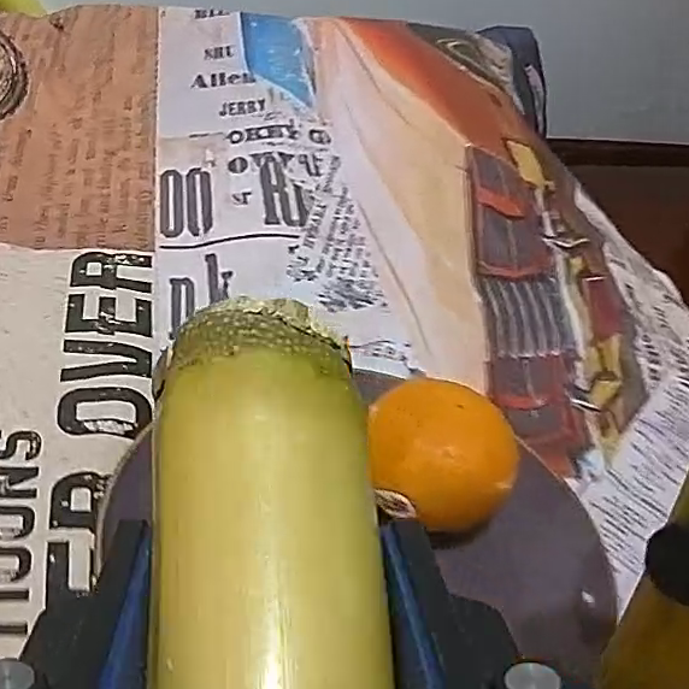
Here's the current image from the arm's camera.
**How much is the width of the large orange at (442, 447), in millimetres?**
61 millimetres

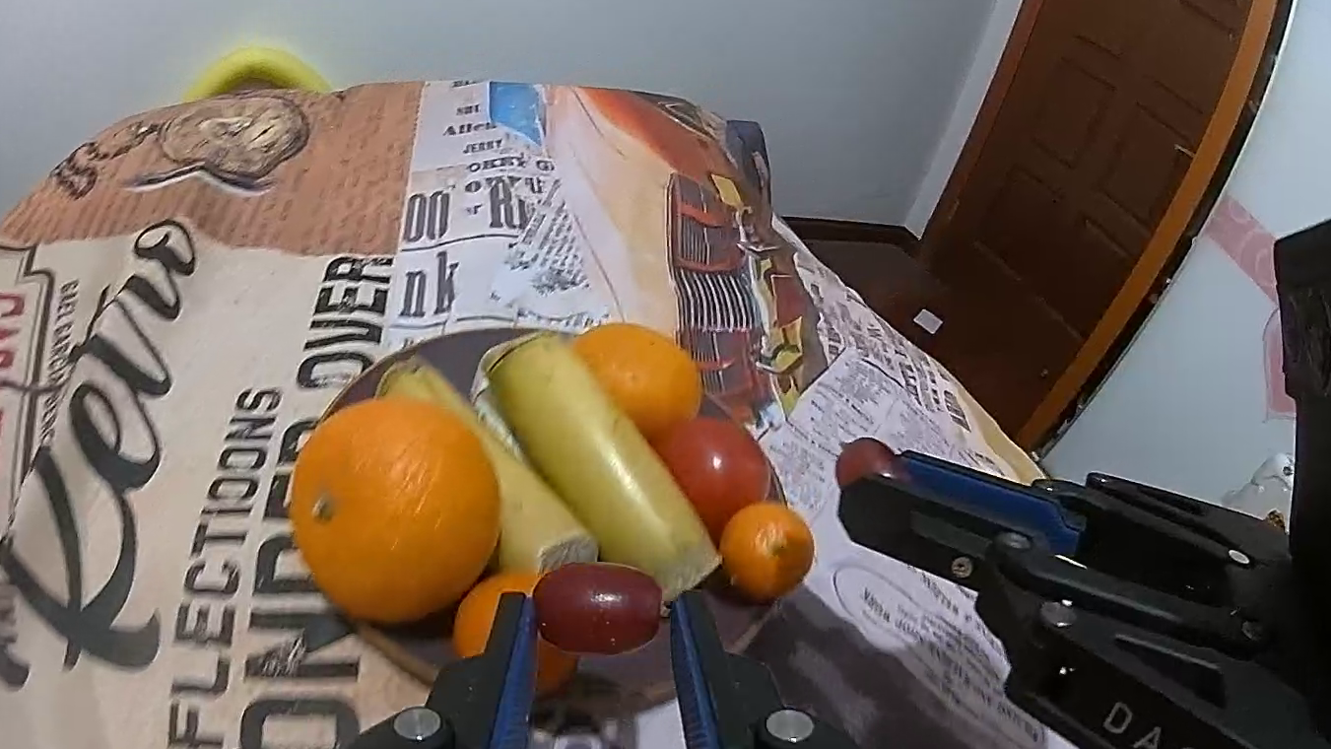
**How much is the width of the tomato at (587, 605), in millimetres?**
25 millimetres

